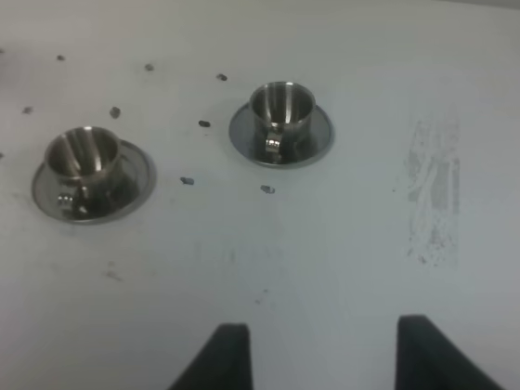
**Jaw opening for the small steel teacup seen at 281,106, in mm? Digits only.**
58

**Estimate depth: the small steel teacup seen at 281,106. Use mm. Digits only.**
510

